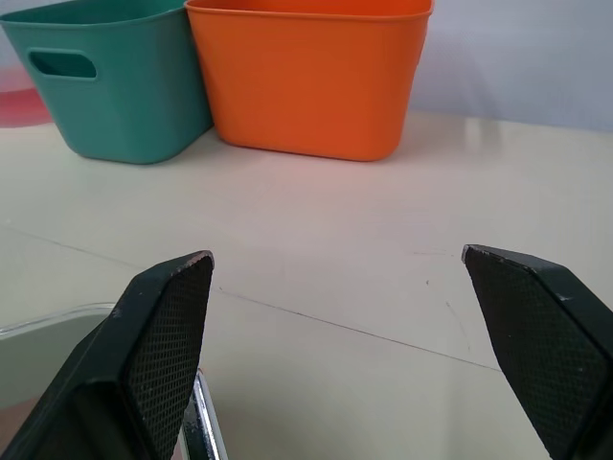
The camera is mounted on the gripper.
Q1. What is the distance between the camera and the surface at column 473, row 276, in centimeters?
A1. 9.9cm

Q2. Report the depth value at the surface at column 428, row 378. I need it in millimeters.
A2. 221mm

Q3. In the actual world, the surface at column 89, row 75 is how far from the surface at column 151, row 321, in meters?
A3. 0.427m

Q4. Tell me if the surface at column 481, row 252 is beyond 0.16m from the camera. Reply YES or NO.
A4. NO

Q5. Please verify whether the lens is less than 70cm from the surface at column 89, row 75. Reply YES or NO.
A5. YES

